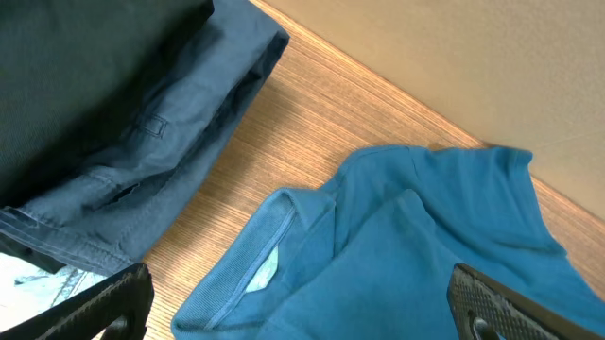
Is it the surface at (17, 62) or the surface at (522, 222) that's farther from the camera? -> the surface at (522, 222)
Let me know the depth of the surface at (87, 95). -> 17.3 cm
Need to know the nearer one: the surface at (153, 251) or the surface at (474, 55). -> the surface at (153, 251)
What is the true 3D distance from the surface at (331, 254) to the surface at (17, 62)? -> 27.4 cm
